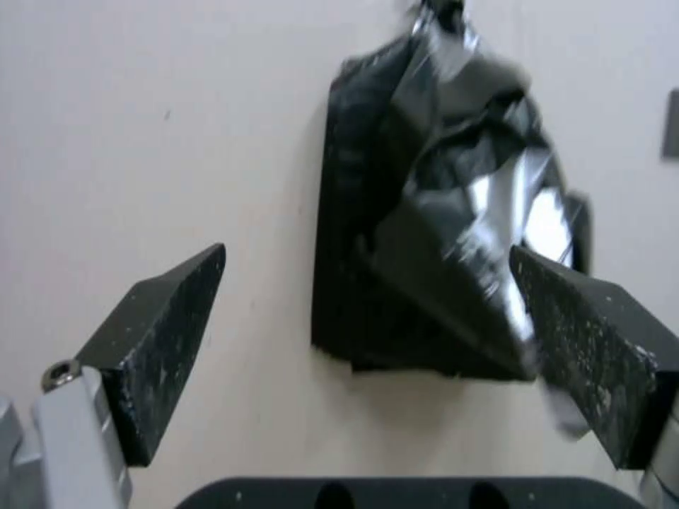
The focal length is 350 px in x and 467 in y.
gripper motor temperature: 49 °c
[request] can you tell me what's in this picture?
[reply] a robot gripper with two dark fingers is reaching toward a crumpled, shiny black plastic thing on a pale surface.
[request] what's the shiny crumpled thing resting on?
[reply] a pale, off-white surface
[request] Relative to the camera, is the spot at pixel <663, 83> nearer than the point @ <141, 141>? (yes/no)
[reply] No
[request] If I'm looking through this camera, how far away is the spot at pixel <66, 172>? (Unit: cm)
[reply] 40.2 cm
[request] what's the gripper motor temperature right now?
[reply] 49 °c
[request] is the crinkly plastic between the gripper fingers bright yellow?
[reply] no, the crinkly plastic is black.
